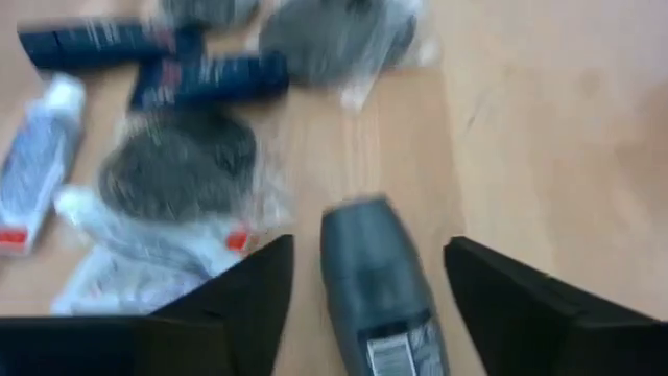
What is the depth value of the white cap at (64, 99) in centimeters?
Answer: about 19.9 centimetres
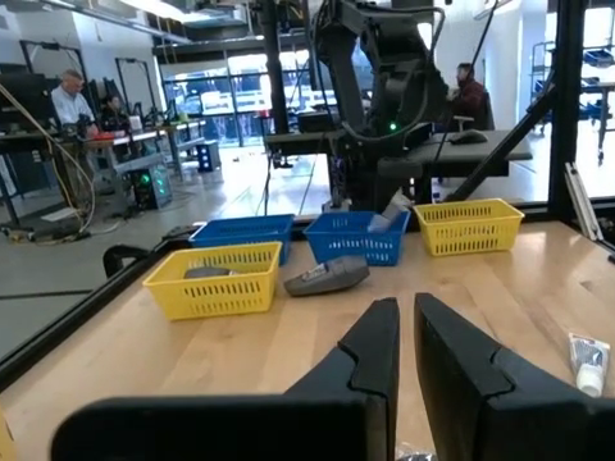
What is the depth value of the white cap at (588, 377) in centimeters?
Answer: about 33.0 centimetres
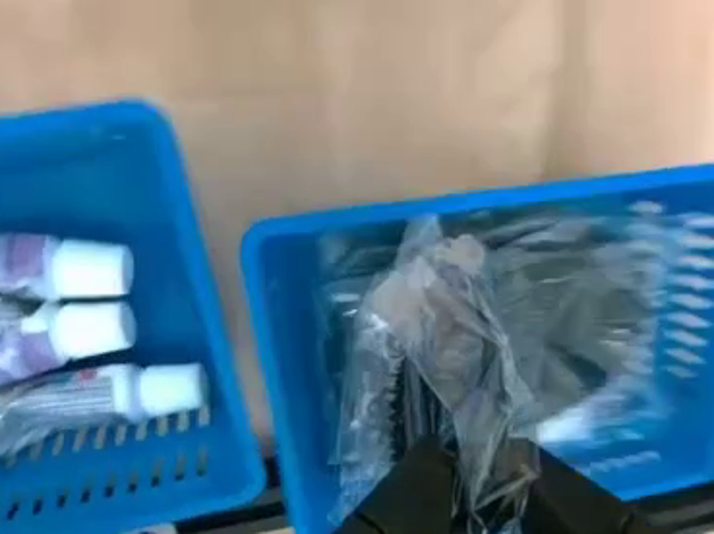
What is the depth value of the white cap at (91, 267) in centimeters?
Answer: about 19.6 centimetres
